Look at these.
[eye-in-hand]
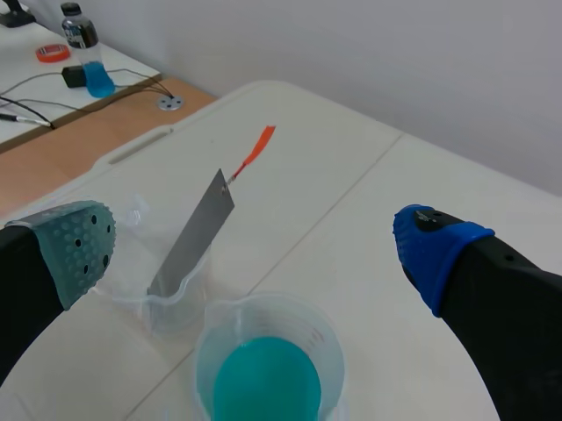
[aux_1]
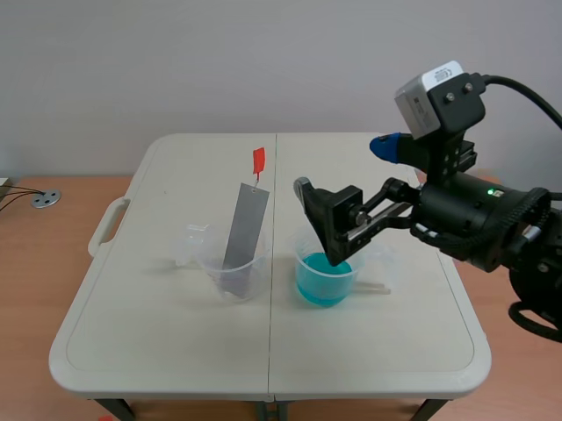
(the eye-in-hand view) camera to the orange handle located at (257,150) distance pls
18.9 in
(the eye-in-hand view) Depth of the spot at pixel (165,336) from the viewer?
11.9 in
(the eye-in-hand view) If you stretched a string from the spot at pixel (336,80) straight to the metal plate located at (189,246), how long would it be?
21.9 in
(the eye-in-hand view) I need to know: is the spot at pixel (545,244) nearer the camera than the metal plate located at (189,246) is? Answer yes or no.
no
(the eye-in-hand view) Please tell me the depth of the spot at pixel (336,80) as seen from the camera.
27.7 in
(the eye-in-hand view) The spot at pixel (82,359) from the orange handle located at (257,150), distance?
12.3 in
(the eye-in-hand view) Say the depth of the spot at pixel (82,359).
11.3 in
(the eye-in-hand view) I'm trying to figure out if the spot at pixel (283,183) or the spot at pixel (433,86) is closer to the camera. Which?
the spot at pixel (283,183)
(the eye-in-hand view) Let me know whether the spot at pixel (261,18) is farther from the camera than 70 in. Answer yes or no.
no
